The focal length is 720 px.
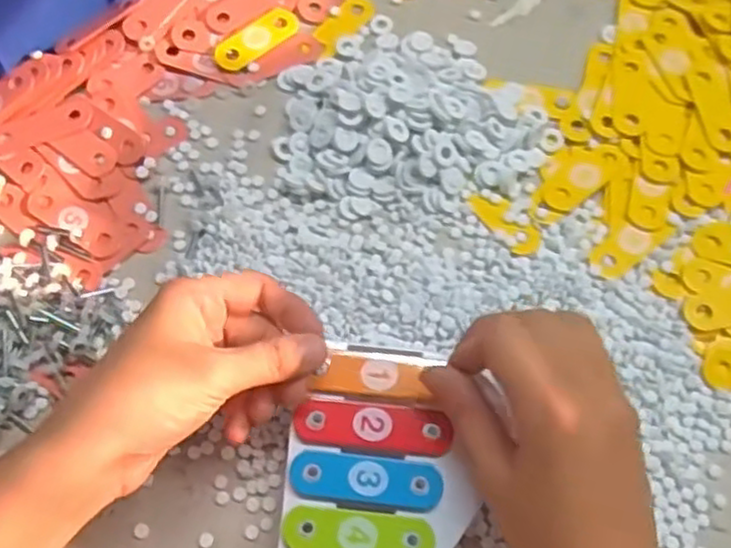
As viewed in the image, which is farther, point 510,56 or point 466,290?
point 510,56

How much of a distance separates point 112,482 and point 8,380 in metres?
0.123

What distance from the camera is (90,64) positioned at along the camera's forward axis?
0.477 meters

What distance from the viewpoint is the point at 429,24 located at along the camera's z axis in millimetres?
520

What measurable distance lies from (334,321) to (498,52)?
8.94 inches

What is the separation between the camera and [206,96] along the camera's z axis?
48.5 cm

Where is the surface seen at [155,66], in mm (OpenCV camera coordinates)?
(-141, -138, 484)

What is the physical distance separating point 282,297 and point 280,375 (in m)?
0.045

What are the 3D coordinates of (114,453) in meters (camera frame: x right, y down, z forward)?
(-0.109, 0.078, 0.298)

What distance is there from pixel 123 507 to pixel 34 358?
0.330ft

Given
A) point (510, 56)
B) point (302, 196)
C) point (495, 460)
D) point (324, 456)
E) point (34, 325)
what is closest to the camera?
point (495, 460)

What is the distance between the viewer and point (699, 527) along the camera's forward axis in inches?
15.35

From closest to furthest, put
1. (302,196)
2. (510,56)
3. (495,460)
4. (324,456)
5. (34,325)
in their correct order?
(495,460) → (324,456) → (34,325) → (302,196) → (510,56)

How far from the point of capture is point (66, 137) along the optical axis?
45.8 cm

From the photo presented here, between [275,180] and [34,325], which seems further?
[275,180]

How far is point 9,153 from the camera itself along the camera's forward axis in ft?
1.489

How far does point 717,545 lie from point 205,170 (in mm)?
365

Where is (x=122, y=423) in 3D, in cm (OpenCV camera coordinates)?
(-10.5, 6.5, 29.9)

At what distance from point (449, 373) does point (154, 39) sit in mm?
309

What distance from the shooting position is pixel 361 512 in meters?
0.347

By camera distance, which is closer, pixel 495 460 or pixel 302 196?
pixel 495 460

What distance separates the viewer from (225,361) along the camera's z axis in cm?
32.4

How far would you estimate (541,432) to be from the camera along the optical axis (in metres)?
0.300
